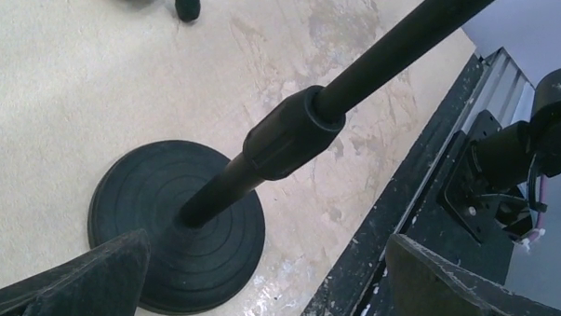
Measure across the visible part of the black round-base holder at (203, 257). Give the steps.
Physical size ≈ 10.5 cm
Edges: (122, 158), (235, 294)
Size in pixels = sqrt((235 - 122)^2 + (294 - 158)^2) = 177 px
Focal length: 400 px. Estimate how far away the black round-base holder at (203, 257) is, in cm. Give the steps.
Distance from the camera = focal length * physical size / size in pixels = 400 * 10.5 / 177 = 23.7 cm
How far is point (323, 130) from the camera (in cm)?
13.7
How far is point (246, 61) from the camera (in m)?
0.340
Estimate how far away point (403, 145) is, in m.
0.418
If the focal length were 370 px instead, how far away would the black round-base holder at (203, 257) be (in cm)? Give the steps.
Distance from the camera = focal length * physical size / size in pixels = 370 * 10.5 / 177 = 21.9 cm
